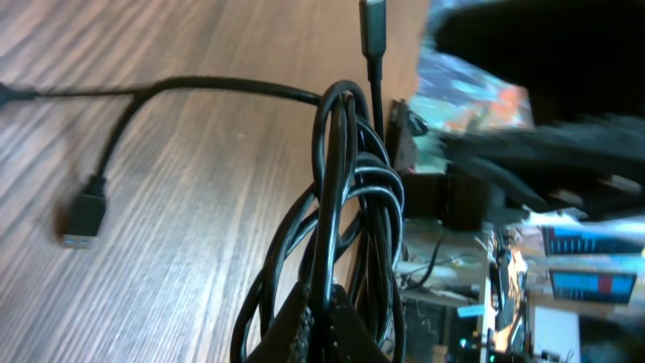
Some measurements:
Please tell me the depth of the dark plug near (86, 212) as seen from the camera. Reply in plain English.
Looks like 176 millimeters.

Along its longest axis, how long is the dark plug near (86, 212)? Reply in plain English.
Looks like 39 millimeters.

